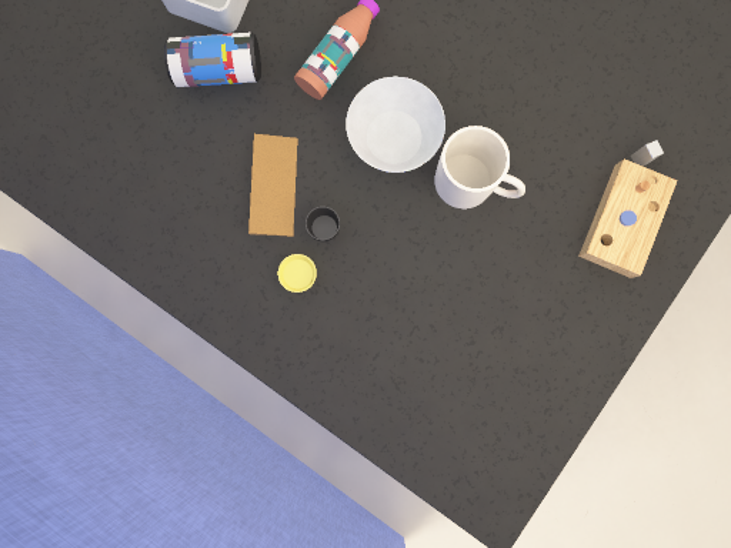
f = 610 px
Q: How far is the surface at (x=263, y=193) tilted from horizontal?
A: 13°.
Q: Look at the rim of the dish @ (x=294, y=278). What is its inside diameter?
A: 5.0 centimeters.
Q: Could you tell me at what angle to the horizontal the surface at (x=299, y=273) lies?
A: 0°.
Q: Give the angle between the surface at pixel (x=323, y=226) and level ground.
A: 1°.
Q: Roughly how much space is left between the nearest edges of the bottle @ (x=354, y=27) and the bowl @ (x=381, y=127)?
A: 5.1 centimeters.
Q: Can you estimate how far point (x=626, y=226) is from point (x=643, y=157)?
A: 10.1 centimeters.
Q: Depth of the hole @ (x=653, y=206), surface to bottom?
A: 1.0 centimeters.
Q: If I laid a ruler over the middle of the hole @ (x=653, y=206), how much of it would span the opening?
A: 1.5 centimeters.
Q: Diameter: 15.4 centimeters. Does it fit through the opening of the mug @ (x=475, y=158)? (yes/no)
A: No.
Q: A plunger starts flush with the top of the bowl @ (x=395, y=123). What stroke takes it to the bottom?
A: 5.2 centimeters.
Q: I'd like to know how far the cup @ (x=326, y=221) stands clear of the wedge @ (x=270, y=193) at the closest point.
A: 2.4 centimeters.
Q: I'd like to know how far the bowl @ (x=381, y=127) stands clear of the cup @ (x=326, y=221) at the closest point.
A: 7.7 centimeters.
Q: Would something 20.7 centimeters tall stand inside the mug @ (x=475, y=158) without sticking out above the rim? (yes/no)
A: No.
